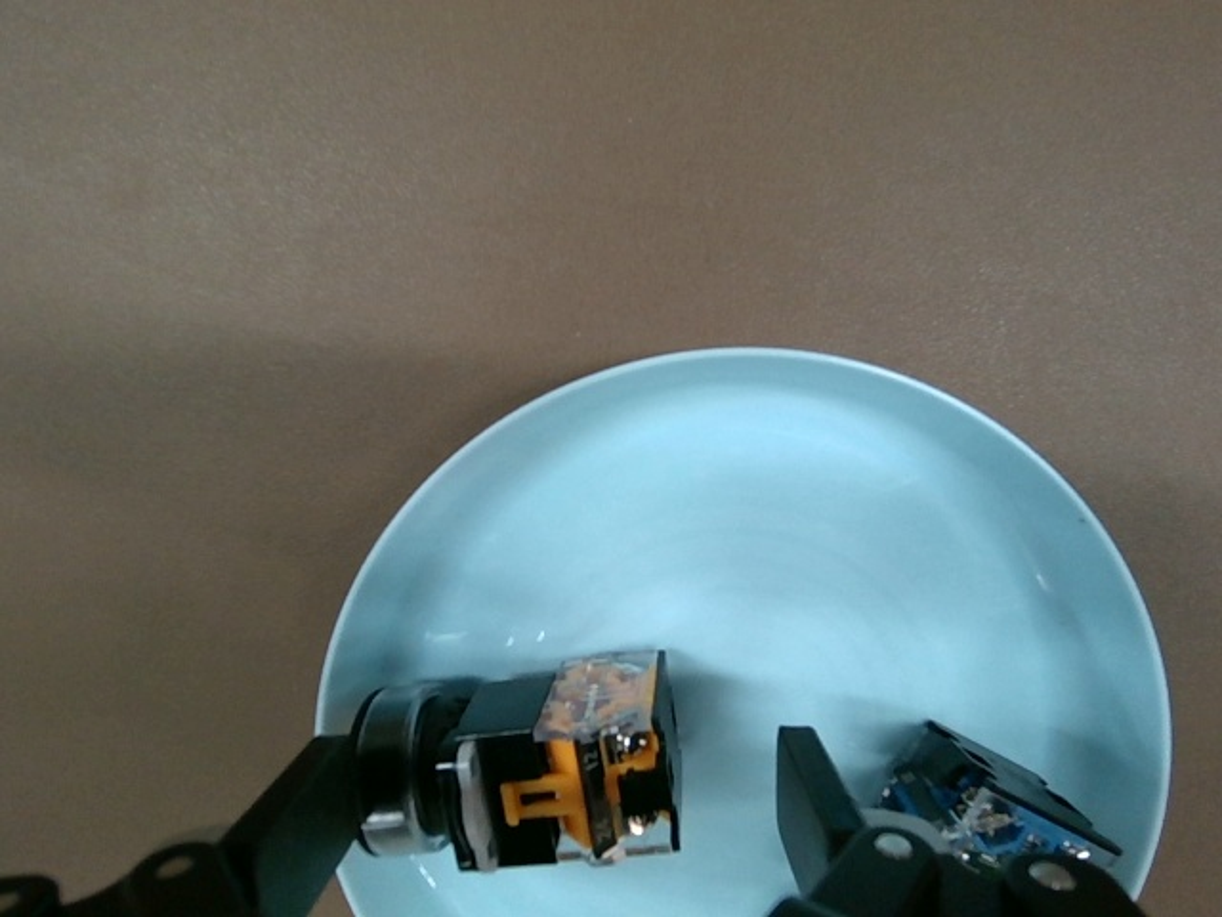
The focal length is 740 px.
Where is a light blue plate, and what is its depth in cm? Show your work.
Pixel: (850, 558)
Edges: (335, 633), (1152, 633)
Apparent size = 1152 − 335 = 817 px
Physical size ≈ 17.2 cm
Depth = focal length × physical size / apparent size = 740 × 17.2 / 817 = 15.6 cm
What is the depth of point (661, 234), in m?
0.16
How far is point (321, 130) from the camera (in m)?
0.16
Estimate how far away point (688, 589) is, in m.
0.17
